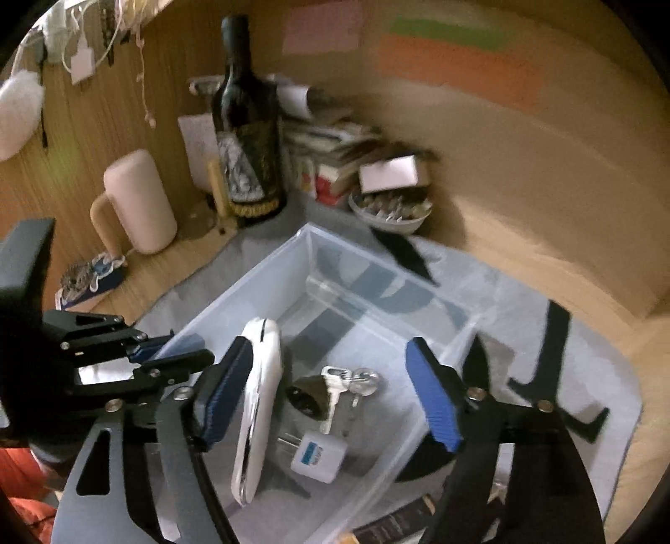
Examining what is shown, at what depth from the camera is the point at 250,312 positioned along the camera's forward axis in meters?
0.21

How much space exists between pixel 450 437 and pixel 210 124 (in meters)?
0.42

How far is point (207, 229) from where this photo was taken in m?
0.38

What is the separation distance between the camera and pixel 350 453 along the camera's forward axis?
0.542 ft

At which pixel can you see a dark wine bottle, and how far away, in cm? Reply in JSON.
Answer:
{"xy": [247, 138], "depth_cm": 23.2}

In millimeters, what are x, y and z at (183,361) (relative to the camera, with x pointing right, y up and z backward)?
(-97, -56, -146)

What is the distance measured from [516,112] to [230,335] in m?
0.38

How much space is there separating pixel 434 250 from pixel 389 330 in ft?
0.43

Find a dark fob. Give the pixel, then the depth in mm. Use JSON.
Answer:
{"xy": [309, 397], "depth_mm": 175}

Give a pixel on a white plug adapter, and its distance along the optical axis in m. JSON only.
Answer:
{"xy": [318, 456], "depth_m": 0.133}

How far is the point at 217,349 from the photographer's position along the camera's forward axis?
193 mm

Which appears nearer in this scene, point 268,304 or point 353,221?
point 268,304

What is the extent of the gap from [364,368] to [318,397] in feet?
0.18

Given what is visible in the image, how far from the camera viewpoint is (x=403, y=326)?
0.737ft

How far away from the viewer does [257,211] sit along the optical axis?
0.30m

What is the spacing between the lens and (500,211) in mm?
281

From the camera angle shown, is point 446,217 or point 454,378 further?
point 446,217

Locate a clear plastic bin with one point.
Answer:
[293,260]

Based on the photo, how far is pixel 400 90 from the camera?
264 millimetres

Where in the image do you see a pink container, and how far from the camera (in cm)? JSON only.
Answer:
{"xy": [140, 201], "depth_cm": 27.4}

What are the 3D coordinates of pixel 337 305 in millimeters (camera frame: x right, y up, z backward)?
(10, -27, -257)

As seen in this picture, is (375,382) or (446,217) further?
(446,217)
